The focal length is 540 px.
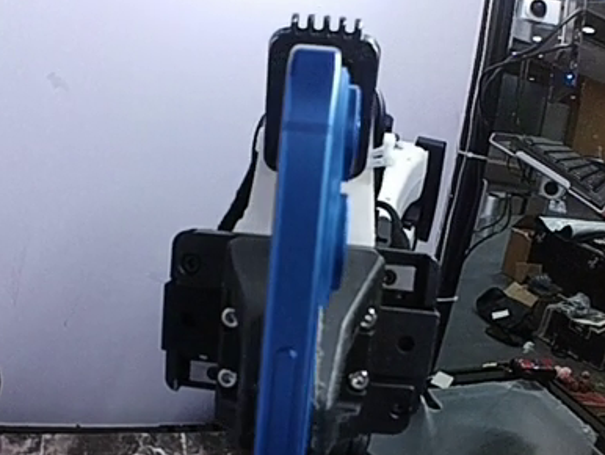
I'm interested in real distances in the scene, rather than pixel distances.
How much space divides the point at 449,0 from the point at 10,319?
2.191 feet

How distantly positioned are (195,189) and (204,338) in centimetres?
42.8

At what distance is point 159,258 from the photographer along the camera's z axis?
0.61m

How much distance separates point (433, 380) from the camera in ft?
2.62

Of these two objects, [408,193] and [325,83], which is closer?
[325,83]

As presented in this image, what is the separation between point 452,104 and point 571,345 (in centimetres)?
267.9

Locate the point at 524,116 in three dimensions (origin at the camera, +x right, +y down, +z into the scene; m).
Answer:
(0.294, -0.150, 0.667)

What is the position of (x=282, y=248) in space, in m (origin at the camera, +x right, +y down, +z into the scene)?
(-0.003, 0.003, 0.076)

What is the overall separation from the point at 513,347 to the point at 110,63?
2.77m

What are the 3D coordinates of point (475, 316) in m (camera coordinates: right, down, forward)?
(1.061, 0.529, 3.148)

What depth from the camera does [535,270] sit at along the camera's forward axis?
3.56 m

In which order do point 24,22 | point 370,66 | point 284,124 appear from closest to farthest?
point 284,124
point 370,66
point 24,22

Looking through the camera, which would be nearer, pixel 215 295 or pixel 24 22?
pixel 215 295

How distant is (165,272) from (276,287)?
568mm

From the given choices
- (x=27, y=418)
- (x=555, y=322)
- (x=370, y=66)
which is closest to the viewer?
(x=370, y=66)

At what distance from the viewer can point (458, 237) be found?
0.71 m

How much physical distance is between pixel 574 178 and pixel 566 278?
10.168 ft

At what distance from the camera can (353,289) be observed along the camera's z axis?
166 millimetres

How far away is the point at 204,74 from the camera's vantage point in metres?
0.57

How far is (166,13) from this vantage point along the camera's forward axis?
1.763ft

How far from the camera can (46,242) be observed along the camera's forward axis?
0.56m

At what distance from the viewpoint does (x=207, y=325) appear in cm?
19.3

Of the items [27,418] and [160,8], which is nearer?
[160,8]
